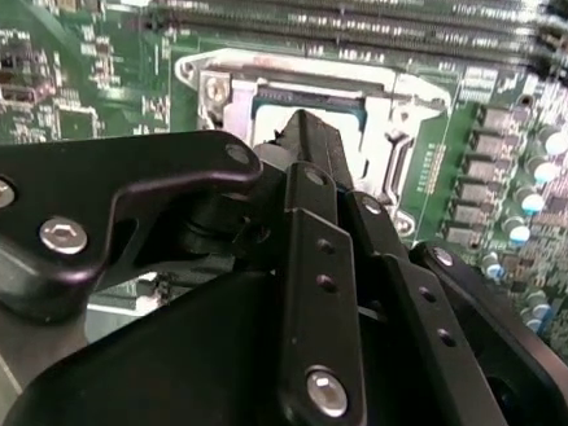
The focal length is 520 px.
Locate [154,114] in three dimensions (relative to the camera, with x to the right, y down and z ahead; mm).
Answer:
(-51, -39, 200)

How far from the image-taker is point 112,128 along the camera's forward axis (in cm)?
20.5

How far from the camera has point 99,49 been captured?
0.187m

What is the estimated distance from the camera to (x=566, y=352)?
0.253 meters

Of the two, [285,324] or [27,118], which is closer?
[285,324]

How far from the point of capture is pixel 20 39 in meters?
0.187

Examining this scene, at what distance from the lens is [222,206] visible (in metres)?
0.105

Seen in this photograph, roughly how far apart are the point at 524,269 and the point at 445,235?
0.141ft

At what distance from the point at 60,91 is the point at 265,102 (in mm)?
82

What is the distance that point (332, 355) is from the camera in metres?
0.069

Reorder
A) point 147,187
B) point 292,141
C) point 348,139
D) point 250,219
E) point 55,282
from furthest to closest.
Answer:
point 348,139
point 292,141
point 250,219
point 147,187
point 55,282

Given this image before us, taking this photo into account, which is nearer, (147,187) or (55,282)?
(55,282)

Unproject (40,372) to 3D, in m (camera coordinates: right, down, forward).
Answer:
(-0.031, 0.020, 0.065)

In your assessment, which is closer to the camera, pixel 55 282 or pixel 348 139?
pixel 55 282

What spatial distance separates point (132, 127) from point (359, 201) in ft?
0.385

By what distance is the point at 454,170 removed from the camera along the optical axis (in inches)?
8.05

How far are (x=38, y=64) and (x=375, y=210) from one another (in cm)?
14.7

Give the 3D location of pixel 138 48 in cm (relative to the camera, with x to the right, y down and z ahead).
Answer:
(-5.4, -6.1, 18.6)

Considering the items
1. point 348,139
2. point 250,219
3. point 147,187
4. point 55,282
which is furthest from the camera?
point 348,139

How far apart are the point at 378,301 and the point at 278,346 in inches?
1.38

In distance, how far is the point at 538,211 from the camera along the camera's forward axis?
0.697 ft

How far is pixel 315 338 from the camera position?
2.76 inches

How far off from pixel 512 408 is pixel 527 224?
0.135 metres
